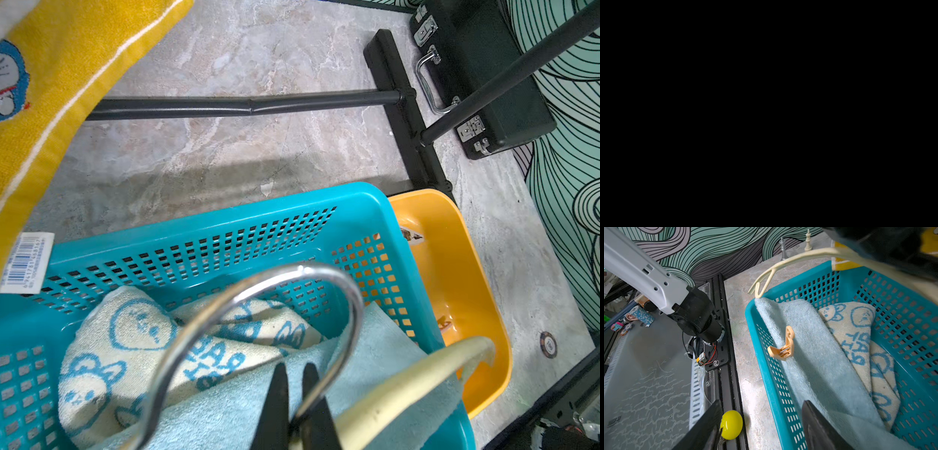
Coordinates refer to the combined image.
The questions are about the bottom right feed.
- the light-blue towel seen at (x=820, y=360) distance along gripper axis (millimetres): 110
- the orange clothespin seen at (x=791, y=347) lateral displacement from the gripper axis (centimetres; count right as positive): 3.9
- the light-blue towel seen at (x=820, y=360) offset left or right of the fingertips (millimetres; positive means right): 99
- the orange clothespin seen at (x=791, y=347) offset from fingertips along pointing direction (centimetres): 7.6
